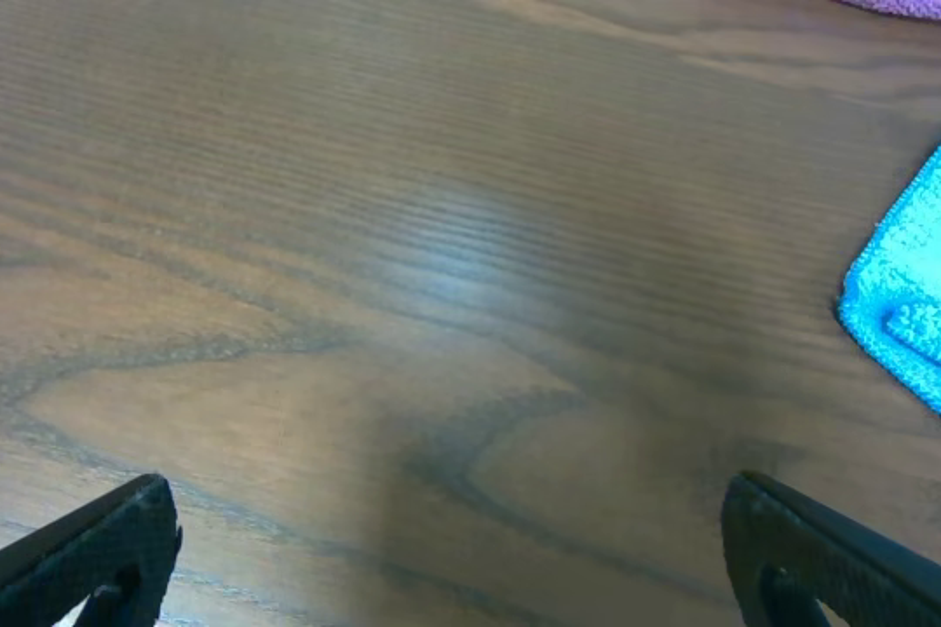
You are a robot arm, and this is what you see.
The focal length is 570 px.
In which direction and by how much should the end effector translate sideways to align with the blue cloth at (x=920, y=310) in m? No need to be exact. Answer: My estimate is 0.18 m right.
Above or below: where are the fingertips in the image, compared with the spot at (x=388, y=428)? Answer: In the image, the fingertips are below the spot at (x=388, y=428).
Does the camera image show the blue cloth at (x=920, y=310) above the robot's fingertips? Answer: Yes.
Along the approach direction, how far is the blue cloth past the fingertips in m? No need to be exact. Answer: Approx. 0.12 m.
